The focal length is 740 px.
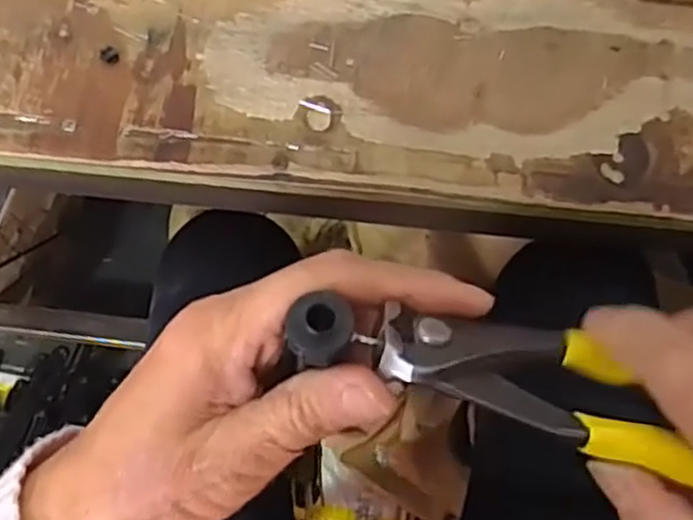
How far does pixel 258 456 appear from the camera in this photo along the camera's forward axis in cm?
21.4

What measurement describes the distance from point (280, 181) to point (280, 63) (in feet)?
0.243

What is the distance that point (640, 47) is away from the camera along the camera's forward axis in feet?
1.441

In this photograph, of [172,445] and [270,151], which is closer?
[172,445]

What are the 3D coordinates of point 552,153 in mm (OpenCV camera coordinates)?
(113, -58, 418)

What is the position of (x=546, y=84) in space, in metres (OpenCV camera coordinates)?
(0.113, -0.100, 0.435)

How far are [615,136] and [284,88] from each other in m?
0.188

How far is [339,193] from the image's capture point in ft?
1.384

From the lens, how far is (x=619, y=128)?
0.422 metres

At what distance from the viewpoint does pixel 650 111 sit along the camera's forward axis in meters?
0.425

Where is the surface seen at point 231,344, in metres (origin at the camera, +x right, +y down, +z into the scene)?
(-0.034, 0.025, 0.214)

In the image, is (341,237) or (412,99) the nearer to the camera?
(412,99)

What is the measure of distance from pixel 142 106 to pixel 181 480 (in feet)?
0.898

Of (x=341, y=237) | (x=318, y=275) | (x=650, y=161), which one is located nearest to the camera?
(x=318, y=275)

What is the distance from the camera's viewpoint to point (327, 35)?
44.7cm

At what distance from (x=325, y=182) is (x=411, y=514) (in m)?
0.722

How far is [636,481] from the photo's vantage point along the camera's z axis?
198mm

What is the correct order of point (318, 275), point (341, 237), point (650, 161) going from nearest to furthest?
point (318, 275) → point (650, 161) → point (341, 237)

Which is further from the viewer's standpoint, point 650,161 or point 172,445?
point 650,161

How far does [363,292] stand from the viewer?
21.3 cm

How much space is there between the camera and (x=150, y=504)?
21.9 centimetres

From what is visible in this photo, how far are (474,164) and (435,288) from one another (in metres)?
0.213
